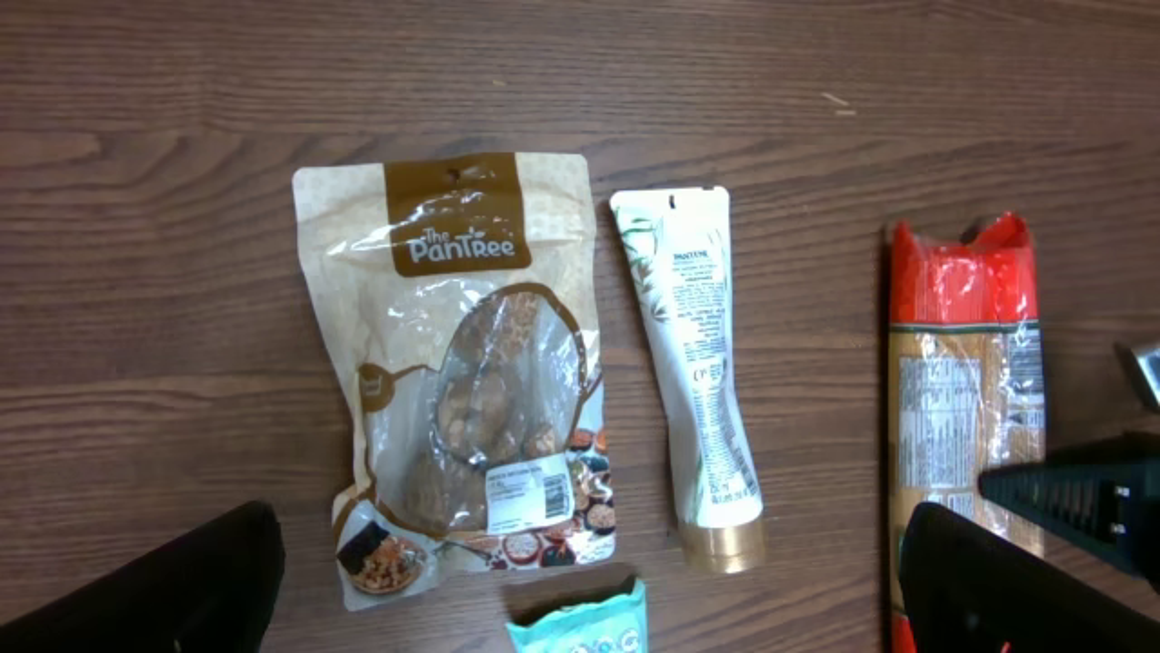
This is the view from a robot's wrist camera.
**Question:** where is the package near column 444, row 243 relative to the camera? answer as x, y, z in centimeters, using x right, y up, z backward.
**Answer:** -6.9, 4.2, -29.6

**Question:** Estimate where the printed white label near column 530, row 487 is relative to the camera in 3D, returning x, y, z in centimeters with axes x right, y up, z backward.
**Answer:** -2.8, -8.5, -31.5

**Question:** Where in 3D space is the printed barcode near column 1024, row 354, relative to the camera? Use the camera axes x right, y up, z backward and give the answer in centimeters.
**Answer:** 26.9, -1.6, -35.4

